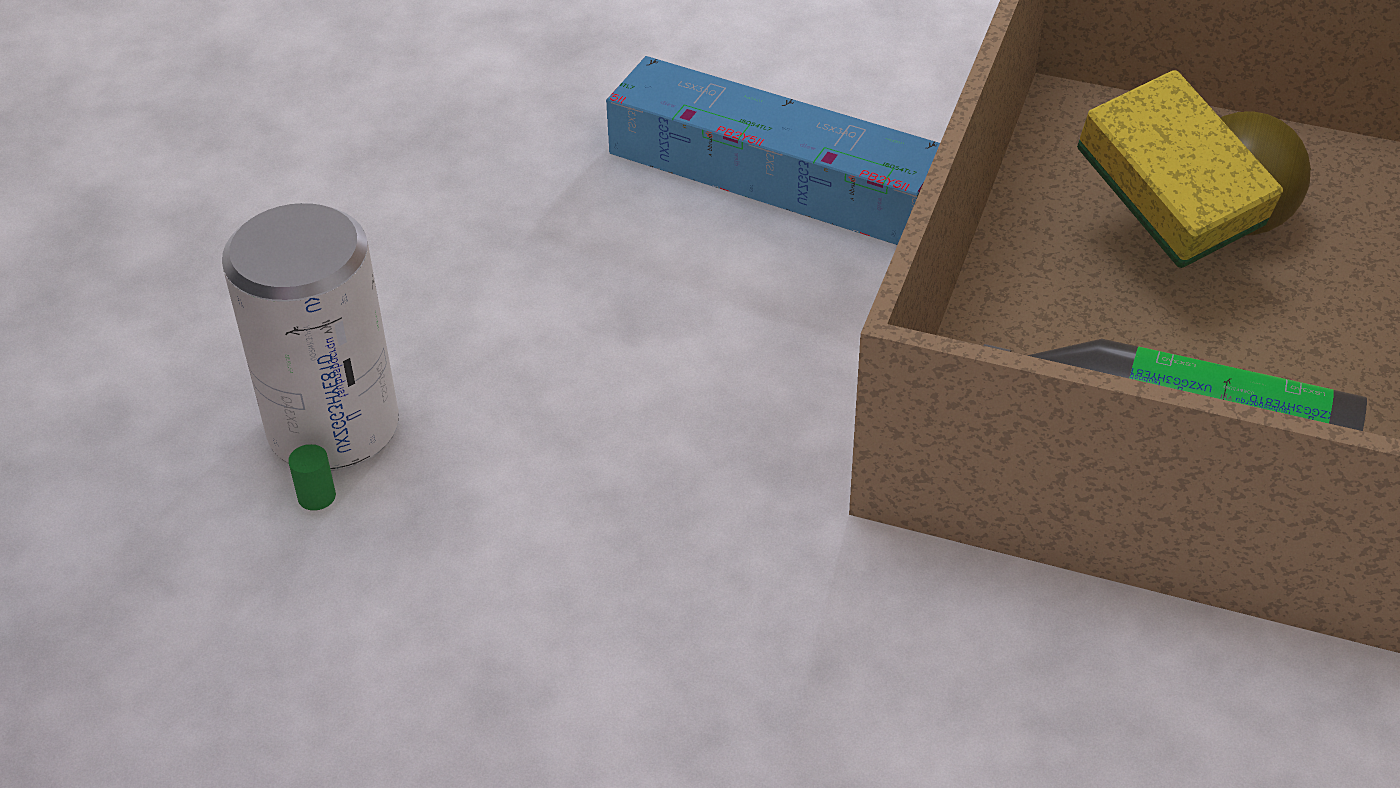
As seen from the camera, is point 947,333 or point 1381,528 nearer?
point 1381,528

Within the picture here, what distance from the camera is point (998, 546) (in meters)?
0.894

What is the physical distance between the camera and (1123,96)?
0.990m

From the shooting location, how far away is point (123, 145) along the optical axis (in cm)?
112.2

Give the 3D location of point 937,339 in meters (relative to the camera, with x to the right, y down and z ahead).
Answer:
(0.102, -0.024, 0.826)

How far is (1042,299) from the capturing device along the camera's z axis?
1.014 meters

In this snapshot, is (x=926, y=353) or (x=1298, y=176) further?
(x=1298, y=176)

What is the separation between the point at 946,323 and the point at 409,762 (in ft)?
1.206

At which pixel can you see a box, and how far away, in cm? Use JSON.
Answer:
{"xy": [769, 148], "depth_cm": 104.7}

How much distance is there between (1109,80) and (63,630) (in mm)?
666

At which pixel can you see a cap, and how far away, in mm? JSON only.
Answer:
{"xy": [312, 477], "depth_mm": 904}

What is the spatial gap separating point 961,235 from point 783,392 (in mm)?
128

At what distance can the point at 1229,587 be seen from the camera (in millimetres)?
861

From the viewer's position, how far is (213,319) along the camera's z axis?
1016 millimetres

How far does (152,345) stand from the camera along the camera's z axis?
1.003 metres

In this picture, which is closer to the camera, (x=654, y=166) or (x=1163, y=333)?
(x=1163, y=333)

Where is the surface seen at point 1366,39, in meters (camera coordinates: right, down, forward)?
(0.371, -0.197, 1.065)

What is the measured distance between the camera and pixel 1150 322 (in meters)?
1.000

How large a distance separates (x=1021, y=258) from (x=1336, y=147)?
21.3cm
